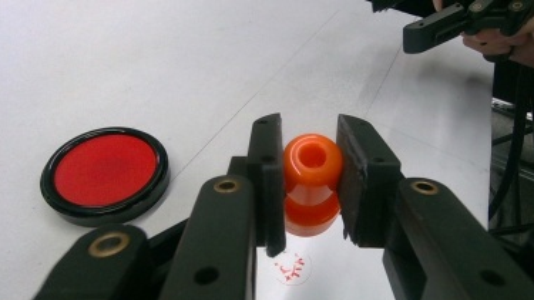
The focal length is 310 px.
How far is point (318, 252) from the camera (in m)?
0.18
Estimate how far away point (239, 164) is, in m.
0.09
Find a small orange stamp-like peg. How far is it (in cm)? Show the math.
Pixel: (311, 152)
Opposite edges: (313, 134), (313, 235)
Apparent span = 235 - 134 = 101 px
Real span ≈ 3.7 cm
Depth = focal length * real span / apparent span = 310 * 3.7 / 101 = 11.4 cm
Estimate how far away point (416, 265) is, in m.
0.08
